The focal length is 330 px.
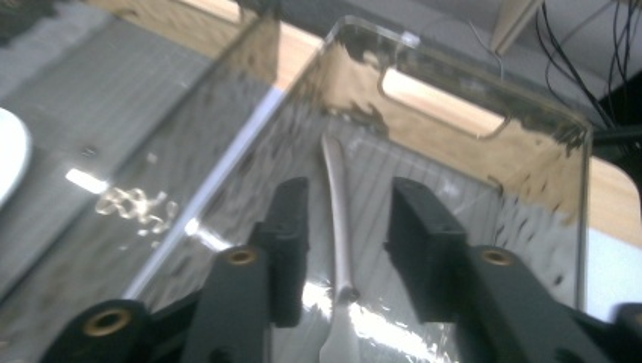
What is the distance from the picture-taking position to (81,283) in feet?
0.45

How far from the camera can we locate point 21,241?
0.18 metres

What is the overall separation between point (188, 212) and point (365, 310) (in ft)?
0.41

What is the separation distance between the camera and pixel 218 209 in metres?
0.14

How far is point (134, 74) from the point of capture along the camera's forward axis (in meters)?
0.25

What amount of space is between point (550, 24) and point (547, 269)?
1.73 meters

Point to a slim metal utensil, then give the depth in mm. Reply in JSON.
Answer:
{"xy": [344, 250], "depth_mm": 206}

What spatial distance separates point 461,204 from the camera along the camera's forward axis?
0.24m

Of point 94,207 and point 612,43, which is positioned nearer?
point 94,207

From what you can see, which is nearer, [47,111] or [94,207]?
[94,207]

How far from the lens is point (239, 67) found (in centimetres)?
19.6

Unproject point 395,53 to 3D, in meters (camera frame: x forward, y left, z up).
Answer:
(0.205, -0.047, 0.080)

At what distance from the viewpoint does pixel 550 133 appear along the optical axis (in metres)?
0.20

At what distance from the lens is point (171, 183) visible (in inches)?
6.94

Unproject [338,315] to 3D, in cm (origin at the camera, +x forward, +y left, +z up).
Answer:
(18.9, -1.0, -7.7)

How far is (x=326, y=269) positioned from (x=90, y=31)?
26.2cm

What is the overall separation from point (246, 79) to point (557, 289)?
204mm

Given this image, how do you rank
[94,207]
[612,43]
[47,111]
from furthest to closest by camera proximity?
[612,43], [47,111], [94,207]
